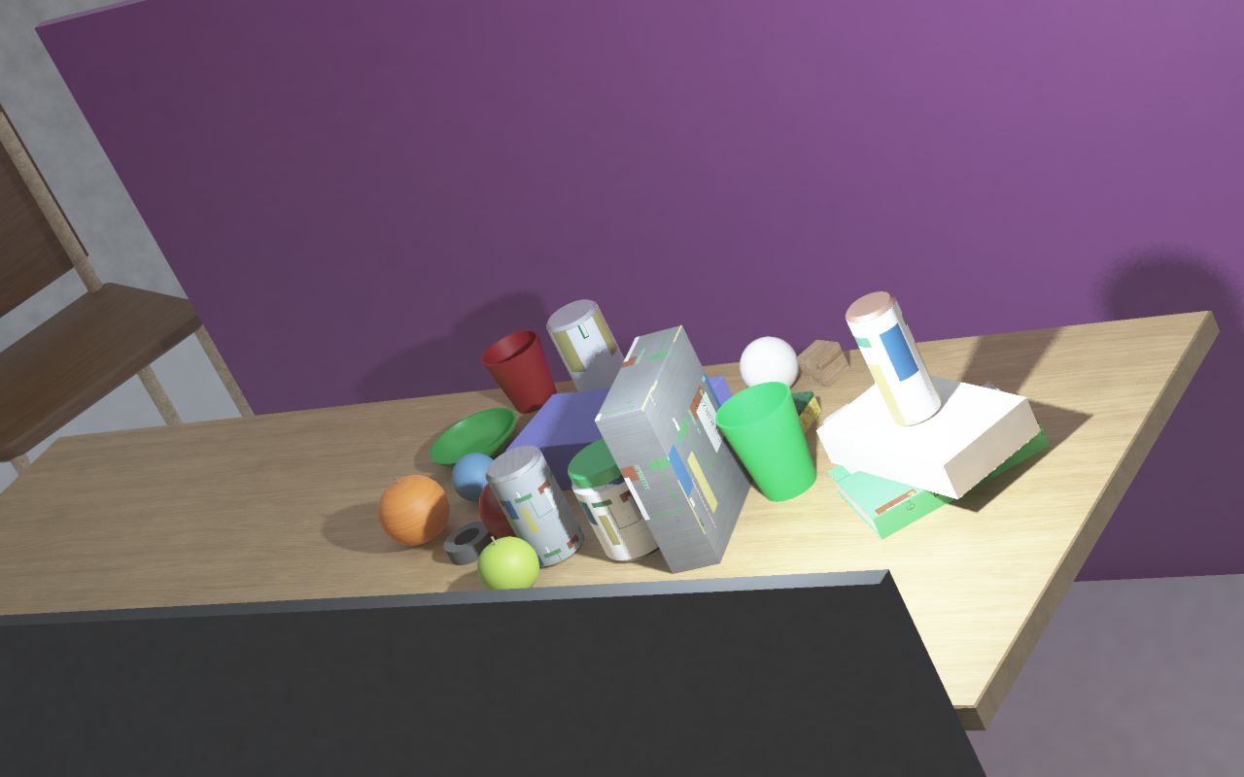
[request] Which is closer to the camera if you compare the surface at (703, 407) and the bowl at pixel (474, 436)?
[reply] The surface at (703, 407), it seems.
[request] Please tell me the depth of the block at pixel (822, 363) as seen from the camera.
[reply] Close to 3.14 meters.
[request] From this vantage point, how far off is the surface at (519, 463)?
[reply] Close to 3.03 meters.
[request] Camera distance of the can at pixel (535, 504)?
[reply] I'd say 3.03 meters.
